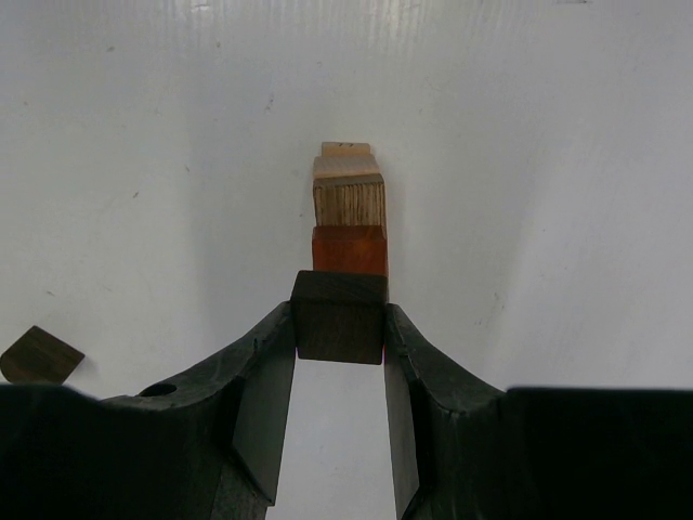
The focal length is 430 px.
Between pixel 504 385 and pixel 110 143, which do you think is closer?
pixel 110 143

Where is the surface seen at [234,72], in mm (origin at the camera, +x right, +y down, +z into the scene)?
(-59, -90, 206)

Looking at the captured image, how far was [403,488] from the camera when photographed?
0.086 m

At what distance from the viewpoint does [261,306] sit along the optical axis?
0.266 metres

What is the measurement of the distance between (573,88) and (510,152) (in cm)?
4.3

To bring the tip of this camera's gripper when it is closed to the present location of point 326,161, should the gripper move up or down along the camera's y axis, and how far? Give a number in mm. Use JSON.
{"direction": "up", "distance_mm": 63}

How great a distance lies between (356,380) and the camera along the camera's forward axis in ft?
0.972

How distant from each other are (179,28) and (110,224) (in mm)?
112

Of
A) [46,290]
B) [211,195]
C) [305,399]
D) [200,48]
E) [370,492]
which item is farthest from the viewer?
[370,492]

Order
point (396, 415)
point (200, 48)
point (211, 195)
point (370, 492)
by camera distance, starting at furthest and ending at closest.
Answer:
point (370, 492) > point (211, 195) > point (200, 48) > point (396, 415)

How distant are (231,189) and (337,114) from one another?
0.230 ft

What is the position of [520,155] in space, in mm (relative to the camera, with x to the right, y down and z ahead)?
(90, -56, 231)

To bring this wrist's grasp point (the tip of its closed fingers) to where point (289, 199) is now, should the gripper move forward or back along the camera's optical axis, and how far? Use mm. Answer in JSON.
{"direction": "forward", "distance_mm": 87}

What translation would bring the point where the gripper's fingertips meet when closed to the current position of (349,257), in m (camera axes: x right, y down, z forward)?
(0.003, -0.019, 0.022)

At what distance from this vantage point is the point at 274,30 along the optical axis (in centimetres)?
19.9

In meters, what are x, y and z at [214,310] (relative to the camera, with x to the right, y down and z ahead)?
(-0.088, 0.033, 0.266)

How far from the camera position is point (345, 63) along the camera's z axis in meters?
0.207

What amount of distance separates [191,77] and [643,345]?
33.0 centimetres

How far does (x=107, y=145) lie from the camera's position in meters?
0.219

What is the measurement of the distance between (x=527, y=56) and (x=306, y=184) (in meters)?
0.129

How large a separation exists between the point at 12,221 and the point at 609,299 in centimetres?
36.2

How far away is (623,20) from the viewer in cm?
20.4

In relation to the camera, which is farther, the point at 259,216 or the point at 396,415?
the point at 259,216

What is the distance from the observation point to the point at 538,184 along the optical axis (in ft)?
0.783

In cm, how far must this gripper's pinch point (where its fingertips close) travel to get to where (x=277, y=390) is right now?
4.4

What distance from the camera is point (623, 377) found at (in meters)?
0.307

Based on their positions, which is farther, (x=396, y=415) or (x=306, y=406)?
(x=306, y=406)
